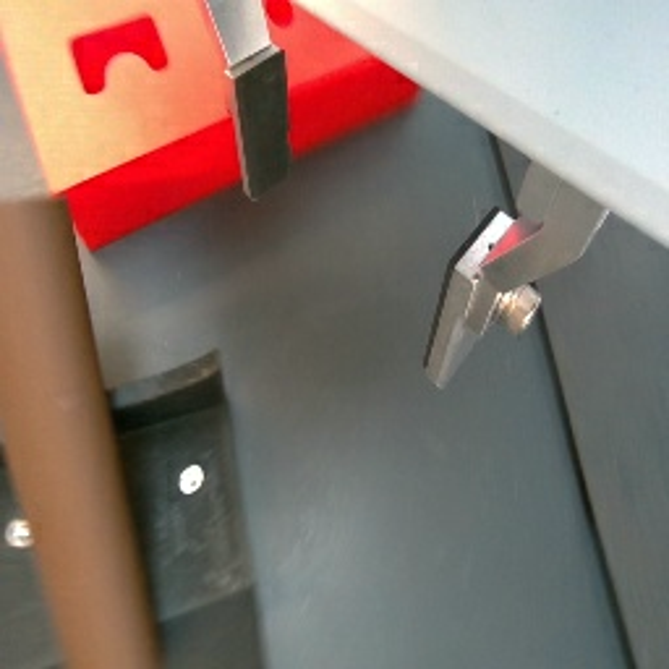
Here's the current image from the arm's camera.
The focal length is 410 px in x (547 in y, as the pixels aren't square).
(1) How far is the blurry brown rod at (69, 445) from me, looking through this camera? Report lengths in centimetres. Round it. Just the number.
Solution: 14
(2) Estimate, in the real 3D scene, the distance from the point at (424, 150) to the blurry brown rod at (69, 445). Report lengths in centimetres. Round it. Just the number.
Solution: 25
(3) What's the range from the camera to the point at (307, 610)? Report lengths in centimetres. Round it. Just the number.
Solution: 21
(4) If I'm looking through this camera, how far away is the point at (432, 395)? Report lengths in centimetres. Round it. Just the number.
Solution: 25
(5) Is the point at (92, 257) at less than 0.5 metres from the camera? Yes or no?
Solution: Yes
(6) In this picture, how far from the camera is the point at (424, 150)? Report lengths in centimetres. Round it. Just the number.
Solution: 29
